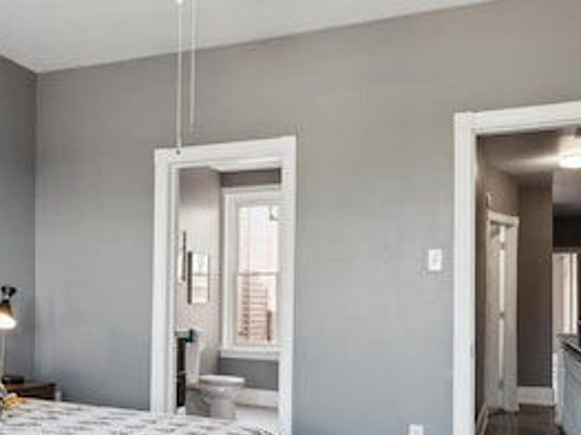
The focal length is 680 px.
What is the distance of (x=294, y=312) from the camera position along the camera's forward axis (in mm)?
4109

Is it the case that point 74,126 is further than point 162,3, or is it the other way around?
point 74,126

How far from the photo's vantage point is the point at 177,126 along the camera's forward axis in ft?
14.9

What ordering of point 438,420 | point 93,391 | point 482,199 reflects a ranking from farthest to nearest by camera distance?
point 482,199
point 93,391
point 438,420

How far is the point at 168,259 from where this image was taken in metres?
4.48

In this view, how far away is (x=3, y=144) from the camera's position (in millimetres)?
4532

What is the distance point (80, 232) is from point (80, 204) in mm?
205

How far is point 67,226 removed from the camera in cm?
472

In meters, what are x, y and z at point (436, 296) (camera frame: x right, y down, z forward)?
(0.79, 0.46, 3.88)

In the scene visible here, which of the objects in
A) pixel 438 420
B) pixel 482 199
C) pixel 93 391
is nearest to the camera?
pixel 438 420

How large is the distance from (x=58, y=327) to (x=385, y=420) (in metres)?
2.37

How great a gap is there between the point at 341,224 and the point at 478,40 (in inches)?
47.9

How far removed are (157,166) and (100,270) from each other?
0.83 metres

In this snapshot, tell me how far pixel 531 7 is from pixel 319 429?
2581 millimetres

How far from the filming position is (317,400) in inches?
158

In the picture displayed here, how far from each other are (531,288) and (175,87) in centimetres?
569

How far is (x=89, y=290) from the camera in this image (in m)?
4.60

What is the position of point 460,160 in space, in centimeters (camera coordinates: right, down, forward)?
(90, -29, 393)

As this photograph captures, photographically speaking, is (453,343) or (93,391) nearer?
(453,343)

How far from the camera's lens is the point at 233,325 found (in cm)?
759

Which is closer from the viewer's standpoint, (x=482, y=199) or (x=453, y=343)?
(x=453, y=343)

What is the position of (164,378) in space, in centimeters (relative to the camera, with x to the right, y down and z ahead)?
(-85, 108, 435)

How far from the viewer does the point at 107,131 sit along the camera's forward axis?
186 inches
